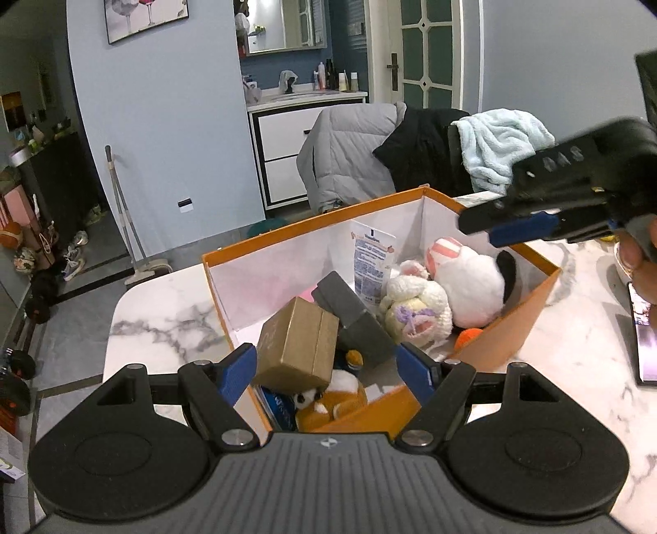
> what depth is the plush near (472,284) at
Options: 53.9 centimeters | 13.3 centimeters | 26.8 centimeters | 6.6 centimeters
26.8 centimeters
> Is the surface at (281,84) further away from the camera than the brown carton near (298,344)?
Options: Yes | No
Yes
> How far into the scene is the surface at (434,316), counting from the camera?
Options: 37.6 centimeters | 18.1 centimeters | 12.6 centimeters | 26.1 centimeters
26.1 centimeters
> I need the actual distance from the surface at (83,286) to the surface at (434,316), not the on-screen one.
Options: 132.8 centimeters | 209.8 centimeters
209.8 centimeters
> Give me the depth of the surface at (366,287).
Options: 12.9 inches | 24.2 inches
12.9 inches
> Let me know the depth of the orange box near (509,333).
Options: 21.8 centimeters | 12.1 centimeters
21.8 centimeters
